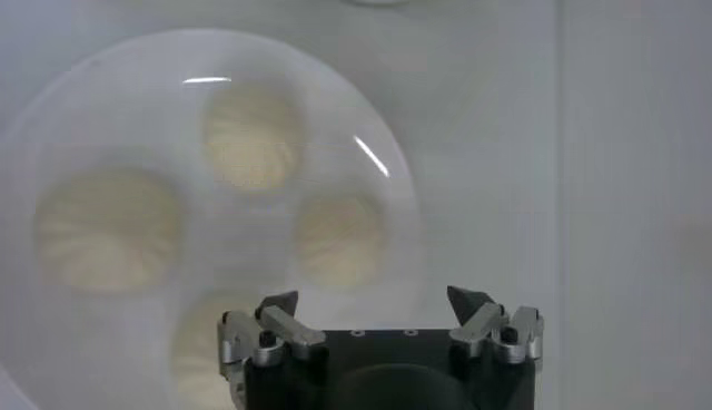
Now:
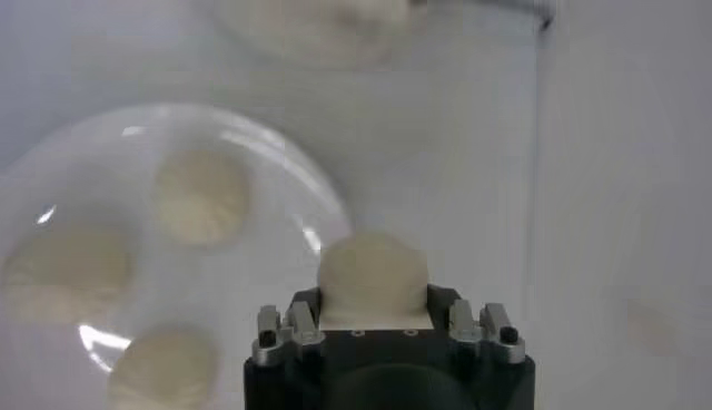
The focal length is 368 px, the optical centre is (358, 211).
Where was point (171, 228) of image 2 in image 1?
[223, 172]
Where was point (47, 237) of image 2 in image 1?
[81, 183]
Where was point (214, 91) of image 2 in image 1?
[255, 17]
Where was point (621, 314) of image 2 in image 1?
[679, 238]
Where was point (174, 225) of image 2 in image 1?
[226, 168]
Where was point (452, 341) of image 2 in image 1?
on the gripper
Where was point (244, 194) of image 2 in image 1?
[299, 131]
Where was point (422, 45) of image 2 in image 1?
out of view
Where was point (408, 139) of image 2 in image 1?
[453, 77]
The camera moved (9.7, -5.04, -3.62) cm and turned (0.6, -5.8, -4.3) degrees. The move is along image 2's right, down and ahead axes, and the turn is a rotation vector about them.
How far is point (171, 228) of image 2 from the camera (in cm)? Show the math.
In image 1: (223, 172)
Lens distortion: small
Corrected for the turn = (223, 172) rotated by (-0.6, 5.8, 4.3) degrees = (267, 169)
Parallax in x = 267 - 171 = 96 px
Pixels from centre = 267 - 358 = -91 px
Depth = (focal length * move right - pixels from centre * move ahead) / parallax = (368 * 9.7 - (-91) * (-3.62)) / 96 = (3569.6 - 329.42) / 96 = 3240.18 / 96 = 33.8 cm
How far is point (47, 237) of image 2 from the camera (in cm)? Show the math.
In image 1: (81, 183)
Lens distortion: small
Corrected for the turn = (81, 183) rotated by (-0.6, 5.8, 4.3) degrees = (138, 171)
Parallax in x = 138 - 47 = 91 px
Pixels from centre = 138 - 358 = -220 px
Depth = (focal length * move right - pixels from centre * move ahead) / parallax = (368 * 9.7 - (-220) * (-3.62)) / 91 = (3569.6 - 796.4) / 91 = 2773.2 / 91 = 30.5 cm
